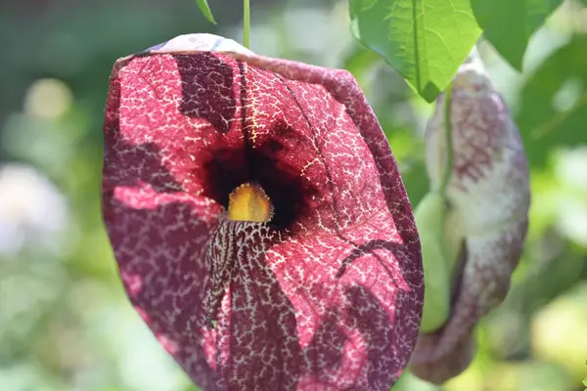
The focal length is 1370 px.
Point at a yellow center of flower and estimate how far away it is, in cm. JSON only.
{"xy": [249, 204], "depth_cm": 55.6}
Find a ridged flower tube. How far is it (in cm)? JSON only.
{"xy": [474, 215], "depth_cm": 56.9}
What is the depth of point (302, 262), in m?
0.512
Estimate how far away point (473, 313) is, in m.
0.569
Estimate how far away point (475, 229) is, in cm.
57.0
